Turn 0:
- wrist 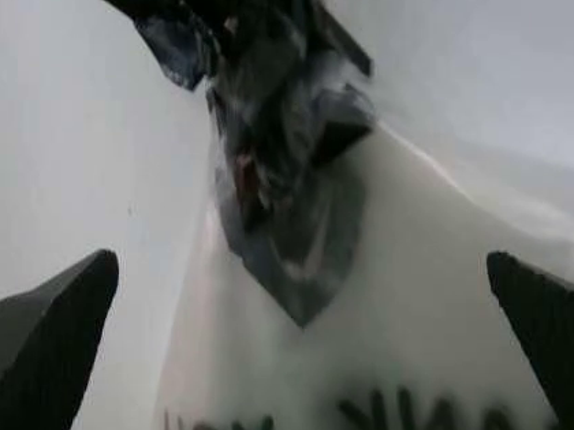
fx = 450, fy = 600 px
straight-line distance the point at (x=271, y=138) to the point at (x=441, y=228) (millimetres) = 68
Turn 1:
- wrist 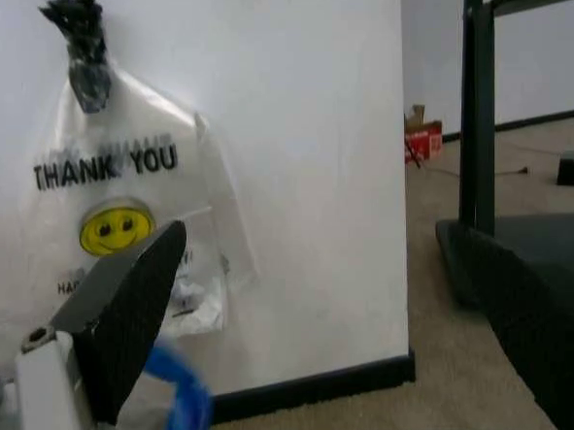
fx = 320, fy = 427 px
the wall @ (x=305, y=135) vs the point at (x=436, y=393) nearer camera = wall @ (x=305, y=135)
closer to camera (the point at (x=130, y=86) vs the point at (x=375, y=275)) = point at (x=130, y=86)
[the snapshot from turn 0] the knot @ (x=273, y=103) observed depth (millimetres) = 164
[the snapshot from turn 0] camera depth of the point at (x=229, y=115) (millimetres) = 169
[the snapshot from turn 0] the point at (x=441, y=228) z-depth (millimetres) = 168
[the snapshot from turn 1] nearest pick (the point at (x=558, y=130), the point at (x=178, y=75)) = point at (x=178, y=75)
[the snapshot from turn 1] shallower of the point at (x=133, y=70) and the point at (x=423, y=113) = point at (x=133, y=70)
